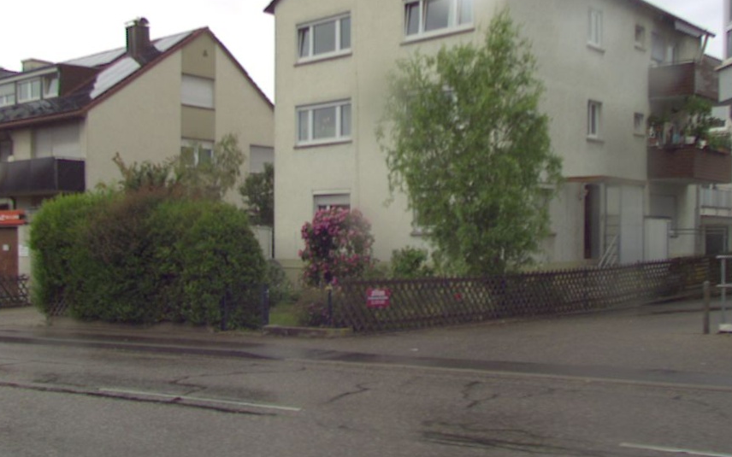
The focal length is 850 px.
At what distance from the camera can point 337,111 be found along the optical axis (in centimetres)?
2714

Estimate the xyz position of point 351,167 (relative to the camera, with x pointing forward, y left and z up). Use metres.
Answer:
(26.59, 0.48, 1.83)

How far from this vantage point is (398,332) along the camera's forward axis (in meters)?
14.9

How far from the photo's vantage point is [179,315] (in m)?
16.2

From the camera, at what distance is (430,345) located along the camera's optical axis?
1302cm

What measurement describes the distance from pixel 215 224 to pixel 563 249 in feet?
42.1

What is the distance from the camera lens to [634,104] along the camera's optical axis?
95.2 feet

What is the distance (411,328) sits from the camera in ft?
51.4

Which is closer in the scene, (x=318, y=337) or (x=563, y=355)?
(x=563, y=355)

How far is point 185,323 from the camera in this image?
53.2 ft

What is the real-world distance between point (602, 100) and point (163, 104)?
1714cm

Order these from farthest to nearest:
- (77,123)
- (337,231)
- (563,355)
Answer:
(77,123) > (337,231) > (563,355)

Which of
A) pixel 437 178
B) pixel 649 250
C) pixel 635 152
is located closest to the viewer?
pixel 437 178

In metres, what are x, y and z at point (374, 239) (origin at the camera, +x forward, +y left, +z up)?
(24.92, -0.22, -0.31)

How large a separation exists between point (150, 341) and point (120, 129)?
1789 centimetres

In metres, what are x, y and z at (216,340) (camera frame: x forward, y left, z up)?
(14.58, 2.59, -1.88)

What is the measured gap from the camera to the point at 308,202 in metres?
27.9

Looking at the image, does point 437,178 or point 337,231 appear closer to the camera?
point 437,178

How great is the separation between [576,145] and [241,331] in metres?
14.0

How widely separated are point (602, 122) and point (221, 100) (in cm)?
1683

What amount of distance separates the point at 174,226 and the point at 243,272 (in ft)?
5.23

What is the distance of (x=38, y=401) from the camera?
59.0ft

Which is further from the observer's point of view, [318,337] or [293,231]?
[293,231]
